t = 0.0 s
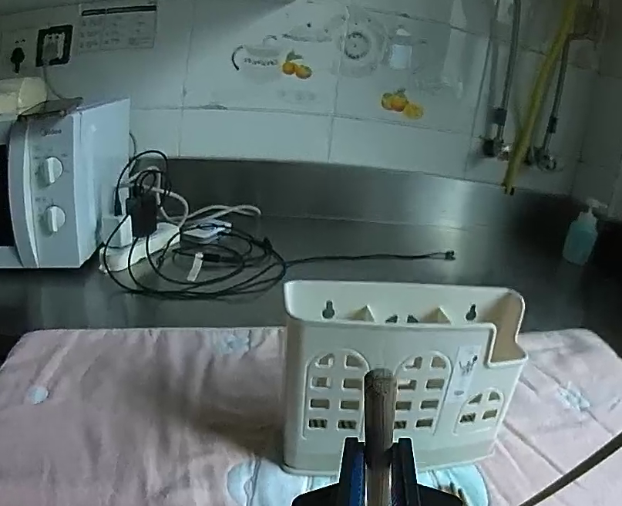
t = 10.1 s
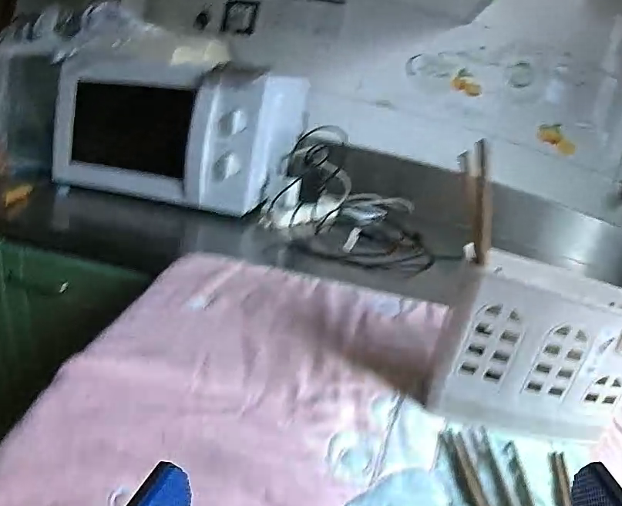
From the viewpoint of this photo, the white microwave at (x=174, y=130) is 783 mm away.
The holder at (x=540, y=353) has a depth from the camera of 352 mm.
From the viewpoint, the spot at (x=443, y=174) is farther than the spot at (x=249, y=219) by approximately 223 mm.
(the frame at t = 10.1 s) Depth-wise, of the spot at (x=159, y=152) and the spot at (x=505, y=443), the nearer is the spot at (x=505, y=443).
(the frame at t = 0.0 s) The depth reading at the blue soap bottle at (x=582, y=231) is 979 mm.
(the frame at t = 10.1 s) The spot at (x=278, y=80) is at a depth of 773 mm.
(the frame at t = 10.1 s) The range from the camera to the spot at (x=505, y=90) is 988 mm.
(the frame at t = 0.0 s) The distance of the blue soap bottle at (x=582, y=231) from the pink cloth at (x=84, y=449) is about 1062 mm.
